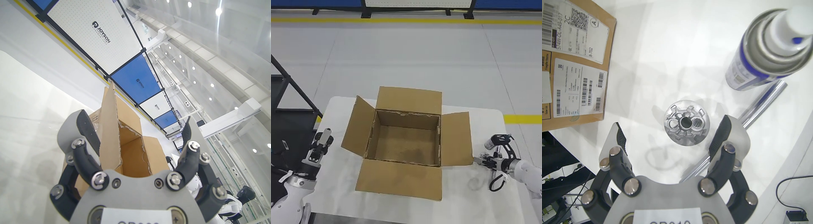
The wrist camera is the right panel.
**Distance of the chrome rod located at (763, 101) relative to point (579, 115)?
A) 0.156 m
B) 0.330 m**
B)

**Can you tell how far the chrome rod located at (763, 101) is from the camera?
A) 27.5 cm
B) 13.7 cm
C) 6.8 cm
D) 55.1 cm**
B)

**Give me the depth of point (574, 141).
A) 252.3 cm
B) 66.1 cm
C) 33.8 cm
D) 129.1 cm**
C)

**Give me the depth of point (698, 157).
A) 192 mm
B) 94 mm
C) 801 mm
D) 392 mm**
A)

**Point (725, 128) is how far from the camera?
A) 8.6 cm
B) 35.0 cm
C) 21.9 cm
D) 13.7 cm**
A)

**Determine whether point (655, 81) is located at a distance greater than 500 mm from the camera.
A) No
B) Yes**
A)

